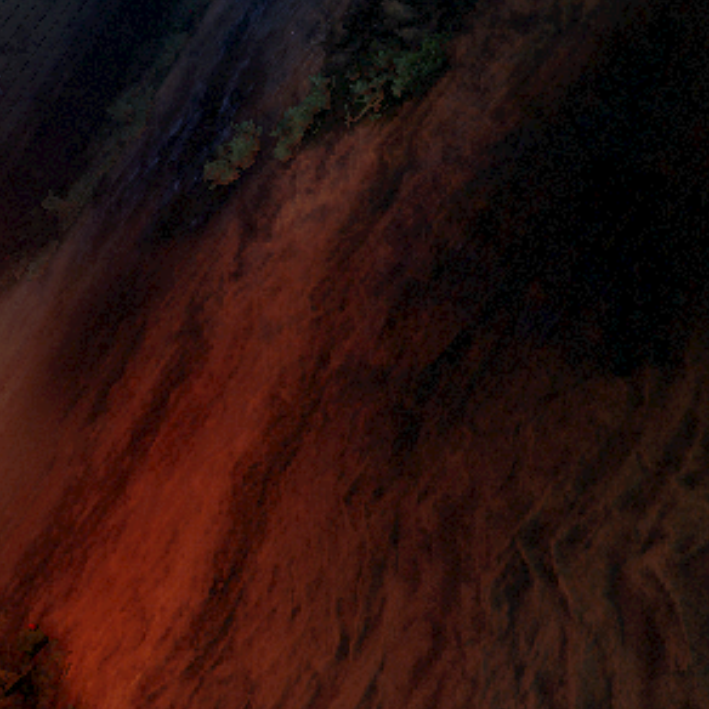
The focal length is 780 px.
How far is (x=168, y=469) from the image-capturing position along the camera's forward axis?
264 inches

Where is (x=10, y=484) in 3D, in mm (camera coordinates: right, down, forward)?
(-3468, 1234, 9320)

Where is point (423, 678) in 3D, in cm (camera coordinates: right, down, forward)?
(35, 142, 380)

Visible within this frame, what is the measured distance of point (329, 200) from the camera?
22.3 feet

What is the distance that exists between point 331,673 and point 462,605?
0.91 metres

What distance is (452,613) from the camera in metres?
3.79

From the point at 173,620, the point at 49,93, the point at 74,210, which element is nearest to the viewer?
the point at 173,620

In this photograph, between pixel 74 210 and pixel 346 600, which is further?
pixel 74 210

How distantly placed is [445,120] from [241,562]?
342 cm

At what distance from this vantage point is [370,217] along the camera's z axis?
6.09m

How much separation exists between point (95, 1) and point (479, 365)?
15.0 metres

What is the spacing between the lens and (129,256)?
404 inches

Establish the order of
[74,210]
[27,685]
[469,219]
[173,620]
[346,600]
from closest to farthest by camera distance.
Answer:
[346,600] → [469,219] → [173,620] → [27,685] → [74,210]

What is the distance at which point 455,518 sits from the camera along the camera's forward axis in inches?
160

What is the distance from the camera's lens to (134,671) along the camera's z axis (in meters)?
5.74

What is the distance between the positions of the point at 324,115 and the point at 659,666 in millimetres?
6114

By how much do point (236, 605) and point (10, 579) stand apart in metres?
3.70

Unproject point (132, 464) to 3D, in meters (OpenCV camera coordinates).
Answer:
(-1.78, 0.85, 7.26)

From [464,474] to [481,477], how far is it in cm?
11

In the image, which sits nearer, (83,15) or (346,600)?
(346,600)

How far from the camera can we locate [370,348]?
529cm

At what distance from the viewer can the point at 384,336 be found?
17.1ft

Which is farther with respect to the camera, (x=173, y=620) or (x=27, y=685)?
(x=27, y=685)
